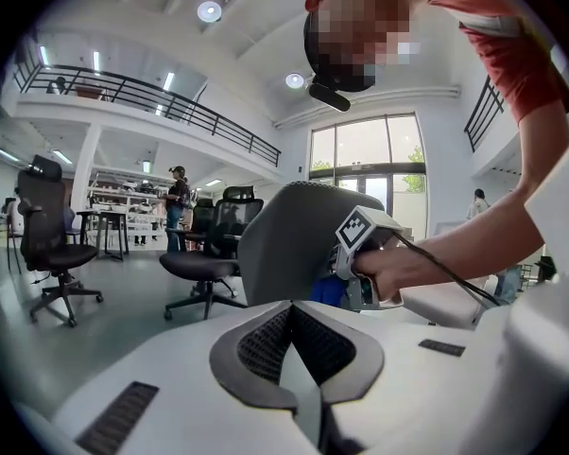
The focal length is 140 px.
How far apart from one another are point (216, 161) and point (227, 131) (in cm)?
106.9

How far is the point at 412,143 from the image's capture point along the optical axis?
116.23 inches

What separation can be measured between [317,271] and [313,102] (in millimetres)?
6416

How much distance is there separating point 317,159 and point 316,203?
5.34 meters

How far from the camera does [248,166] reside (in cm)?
435.2

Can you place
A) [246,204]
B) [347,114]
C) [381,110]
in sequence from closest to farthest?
1. [246,204]
2. [381,110]
3. [347,114]

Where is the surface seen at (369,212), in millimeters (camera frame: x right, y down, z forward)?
(142, -26, 219)

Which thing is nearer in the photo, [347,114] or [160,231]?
[160,231]

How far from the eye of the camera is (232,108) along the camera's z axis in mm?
3890

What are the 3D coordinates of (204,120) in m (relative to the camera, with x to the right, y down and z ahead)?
(-2.272, -3.010, 3.240)

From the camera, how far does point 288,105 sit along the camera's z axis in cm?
510.4

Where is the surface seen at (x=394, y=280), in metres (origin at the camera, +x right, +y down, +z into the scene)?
(0.153, 0.074, 0.162)

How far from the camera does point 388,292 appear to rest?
168mm

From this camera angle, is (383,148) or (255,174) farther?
(255,174)

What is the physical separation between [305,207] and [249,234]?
154 mm

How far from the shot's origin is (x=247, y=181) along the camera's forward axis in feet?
19.57

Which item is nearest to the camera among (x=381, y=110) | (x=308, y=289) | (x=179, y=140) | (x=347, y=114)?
(x=308, y=289)

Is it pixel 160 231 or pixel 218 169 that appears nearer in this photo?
pixel 160 231

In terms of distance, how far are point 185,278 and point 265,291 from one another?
691mm

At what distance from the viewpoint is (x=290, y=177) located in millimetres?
5251

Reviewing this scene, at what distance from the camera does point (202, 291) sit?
3.254 ft

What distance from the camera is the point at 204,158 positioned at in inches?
144.02

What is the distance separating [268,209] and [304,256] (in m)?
0.13
